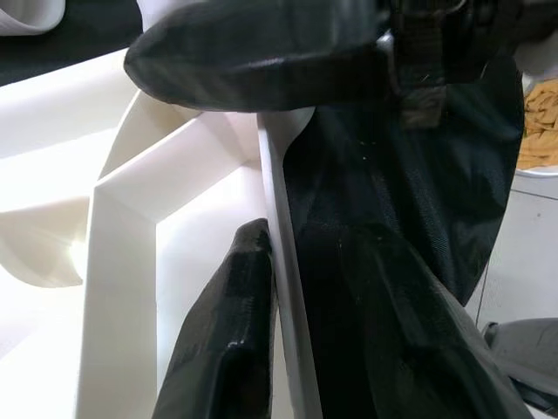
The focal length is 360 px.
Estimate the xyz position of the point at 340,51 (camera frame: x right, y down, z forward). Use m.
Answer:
(0.011, -0.030, 0.069)

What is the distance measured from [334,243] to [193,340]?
0.214 ft

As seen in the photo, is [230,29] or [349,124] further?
[349,124]

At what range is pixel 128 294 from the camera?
0.408 ft

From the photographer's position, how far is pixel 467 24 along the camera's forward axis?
7.3 centimetres

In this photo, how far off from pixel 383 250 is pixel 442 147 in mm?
68

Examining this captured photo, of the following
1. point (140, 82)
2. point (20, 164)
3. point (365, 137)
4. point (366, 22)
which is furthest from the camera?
point (20, 164)

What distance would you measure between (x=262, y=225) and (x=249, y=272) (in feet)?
0.08

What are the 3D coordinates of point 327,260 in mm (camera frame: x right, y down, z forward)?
(14, 17, 114)

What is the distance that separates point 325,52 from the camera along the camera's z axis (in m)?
0.07

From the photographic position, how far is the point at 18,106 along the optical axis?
0.15 meters

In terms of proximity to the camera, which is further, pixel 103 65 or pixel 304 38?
pixel 103 65

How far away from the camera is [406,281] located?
66mm

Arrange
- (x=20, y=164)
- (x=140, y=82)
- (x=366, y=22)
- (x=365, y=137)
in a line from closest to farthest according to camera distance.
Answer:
1. (x=366, y=22)
2. (x=140, y=82)
3. (x=365, y=137)
4. (x=20, y=164)

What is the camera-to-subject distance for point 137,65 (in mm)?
87

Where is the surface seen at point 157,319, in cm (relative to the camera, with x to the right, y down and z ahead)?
(-4.7, 4.2, 13.4)

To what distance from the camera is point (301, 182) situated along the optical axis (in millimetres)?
128

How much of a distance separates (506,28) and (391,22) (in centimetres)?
2.7

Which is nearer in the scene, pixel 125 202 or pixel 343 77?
pixel 343 77

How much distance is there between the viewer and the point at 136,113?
143 millimetres

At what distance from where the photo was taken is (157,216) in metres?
0.15

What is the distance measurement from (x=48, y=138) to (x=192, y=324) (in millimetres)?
163

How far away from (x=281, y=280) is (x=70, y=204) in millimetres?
95
